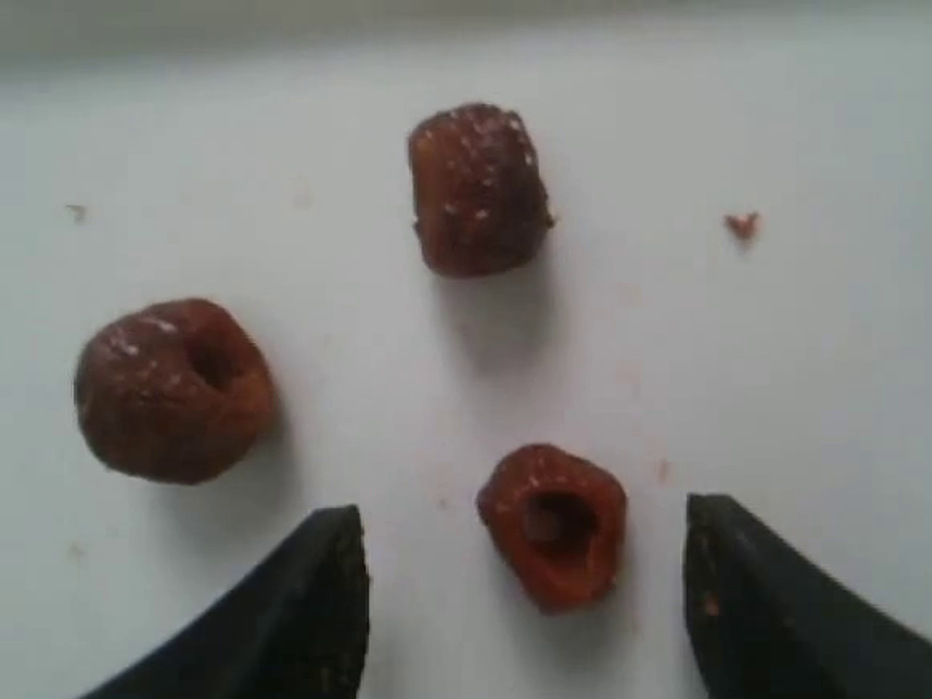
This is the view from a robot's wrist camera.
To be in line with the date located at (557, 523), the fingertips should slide 6 mm right.
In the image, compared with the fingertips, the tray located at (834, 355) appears higher.
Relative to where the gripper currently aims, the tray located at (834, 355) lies 51 mm right and 26 mm up.
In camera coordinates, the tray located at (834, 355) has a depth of 128 mm.
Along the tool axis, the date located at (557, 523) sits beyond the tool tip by 11 mm.
